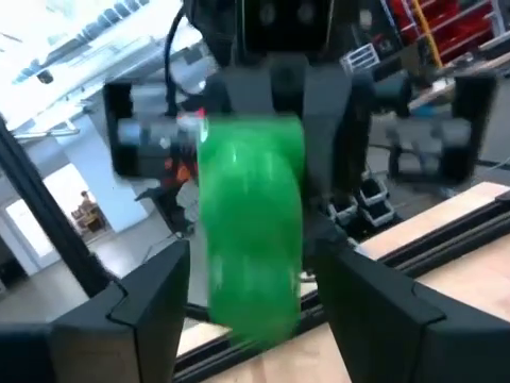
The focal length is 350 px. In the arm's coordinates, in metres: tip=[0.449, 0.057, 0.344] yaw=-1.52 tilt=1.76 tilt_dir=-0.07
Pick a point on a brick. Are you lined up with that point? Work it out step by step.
Brick: pixel (247, 213)
Where the gripper would land if lowered vertically: (250, 253)
Offset right in the picture: about 0.006 m
Offset up in the picture: about -0.016 m (measured in the arm's xy plane; from this camera angle, the point appears above the landing spot)
Picture right, in the arm's axes = (cos(yaw), sin(yaw)) = (cos(-1.52), sin(-1.52)) = (0.051, -0.999)
Picture up, in the arm's axes = (-sin(yaw), cos(yaw)) = (0.999, 0.051)
Move = offset right * picture right + offset up * picture up = 0.006 * (0.051, -0.999) + (-0.016) * (0.999, 0.051) = (-0.016, -0.007) m
Target = tip + move = (0.449, 0.057) + (-0.016, -0.007) = (0.433, 0.050) m
Length of the move = sqrt((-0.016)^2 + (-0.007)^2) = 0.017 m
Lined up (within 0.02 m)? 0.017 < 0.02, so yes
